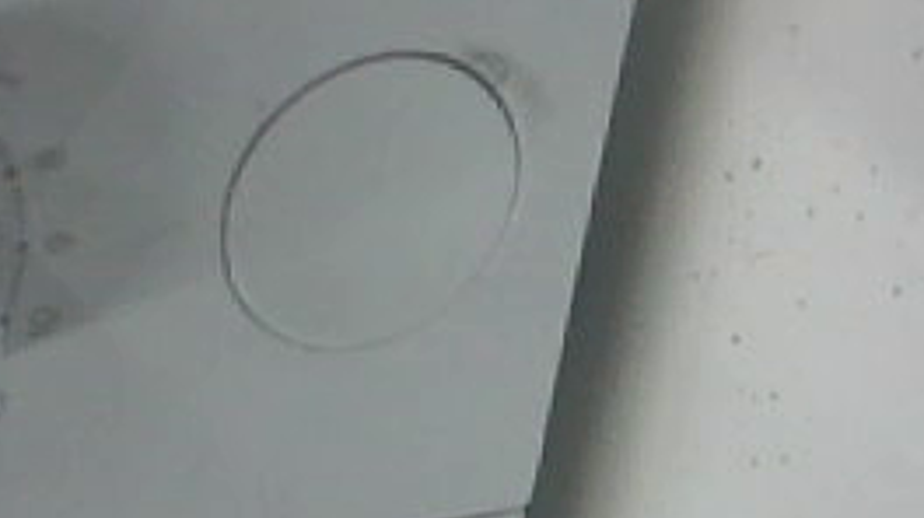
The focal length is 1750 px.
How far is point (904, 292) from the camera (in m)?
0.17
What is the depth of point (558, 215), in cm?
19.1
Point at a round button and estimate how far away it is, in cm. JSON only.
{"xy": [376, 197], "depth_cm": 18.0}
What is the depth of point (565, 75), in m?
0.18
